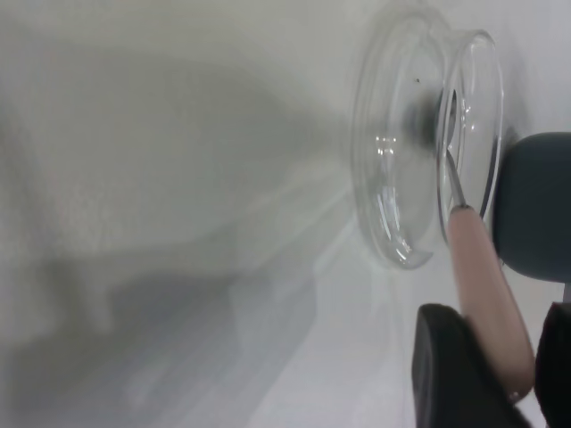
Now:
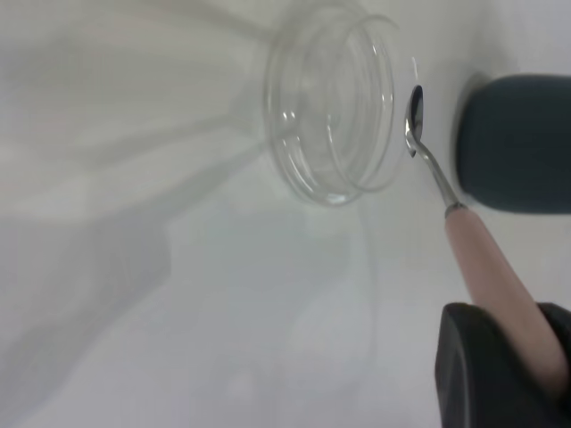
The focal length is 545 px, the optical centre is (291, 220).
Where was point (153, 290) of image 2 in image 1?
[237, 365]
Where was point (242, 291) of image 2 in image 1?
[318, 365]
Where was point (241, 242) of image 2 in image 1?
[323, 301]
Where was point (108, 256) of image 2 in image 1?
[196, 317]
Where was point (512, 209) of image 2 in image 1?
[547, 275]
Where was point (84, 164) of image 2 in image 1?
[185, 186]
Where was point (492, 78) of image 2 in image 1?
[516, 136]
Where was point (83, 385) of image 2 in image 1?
out of view
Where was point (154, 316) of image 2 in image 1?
[234, 403]
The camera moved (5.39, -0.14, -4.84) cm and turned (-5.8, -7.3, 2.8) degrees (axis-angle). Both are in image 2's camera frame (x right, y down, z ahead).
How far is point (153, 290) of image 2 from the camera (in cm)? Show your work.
In image 1: (237, 365)
Lens distortion: small
Corrected for the turn = (237, 365) rotated by (5.8, 7.3, -2.8) degrees = (313, 308)
Disparity in x = 313 - 153 = 160 px
Pixels from centre = 313 - 291 = 22 px
Depth = (focal length × move right - pixels from centre × move ahead) / disparity = (545 × 5.39 - 22 × (-4.84)) / 160 = (2937.55 - (-106.48)) / 160 = 3044.03 / 160 = 19.0 cm
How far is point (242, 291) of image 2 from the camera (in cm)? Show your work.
In image 1: (318, 365)
Lens distortion: small
Corrected for the turn = (318, 365) rotated by (5.8, 7.3, -2.8) degrees = (393, 306)
Disparity in x = 393 - 242 = 151 px
Pixels from centre = 393 - 291 = 102 px
Depth = (focal length × move right - pixels from centre × move ahead) / disparity = (545 × 5.39 - 102 × (-4.84)) / 151 = (2937.55 - (-493.68)) / 151 = 3431.23 / 151 = 22.7 cm
